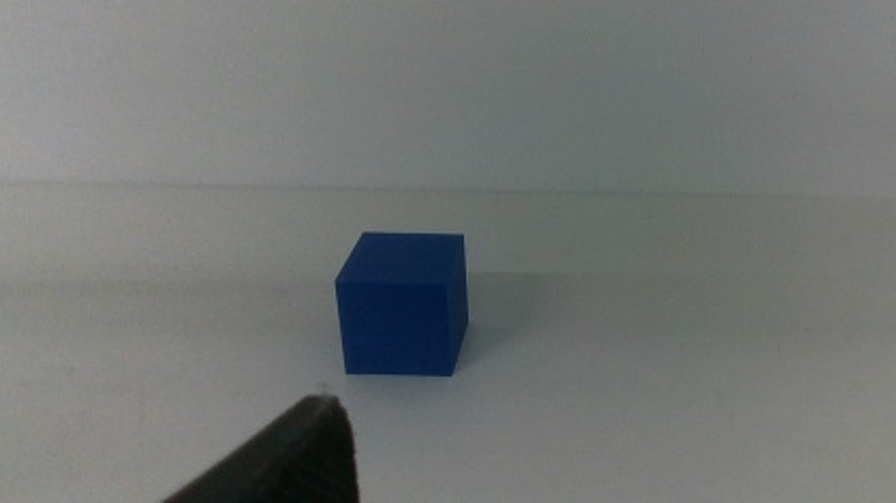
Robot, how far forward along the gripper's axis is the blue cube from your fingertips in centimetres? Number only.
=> 30.3
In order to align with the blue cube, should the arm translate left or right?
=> left
